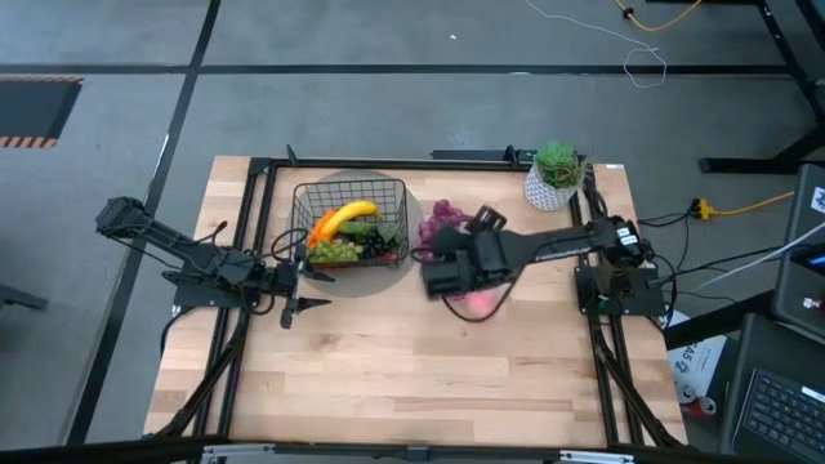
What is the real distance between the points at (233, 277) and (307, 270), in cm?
15.7
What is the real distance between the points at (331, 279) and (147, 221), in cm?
39.2
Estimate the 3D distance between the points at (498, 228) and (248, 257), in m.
0.485
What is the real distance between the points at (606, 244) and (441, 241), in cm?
27.2
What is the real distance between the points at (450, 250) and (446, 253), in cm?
0.9
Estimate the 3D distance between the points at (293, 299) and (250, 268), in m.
0.120
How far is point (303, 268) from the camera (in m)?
0.903
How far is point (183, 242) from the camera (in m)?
0.852
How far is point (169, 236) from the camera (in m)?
0.845
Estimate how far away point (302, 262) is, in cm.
91.3
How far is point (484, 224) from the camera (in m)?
0.765
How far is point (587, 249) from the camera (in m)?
0.628
